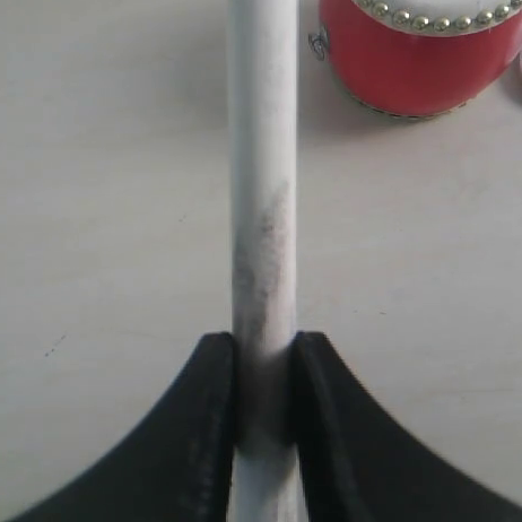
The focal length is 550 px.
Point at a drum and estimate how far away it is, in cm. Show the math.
Location: (424, 58)
Edges: (312, 48), (521, 48)
Size in the image = 521 − 312 = 209 px
Actual size ≈ 13.4 cm
Depth = focal length × actual size ÷ size in the image = 550 × 13.4 ÷ 209 = 35.3 cm
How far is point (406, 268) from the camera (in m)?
0.363
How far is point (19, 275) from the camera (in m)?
0.376
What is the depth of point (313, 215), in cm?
38.1
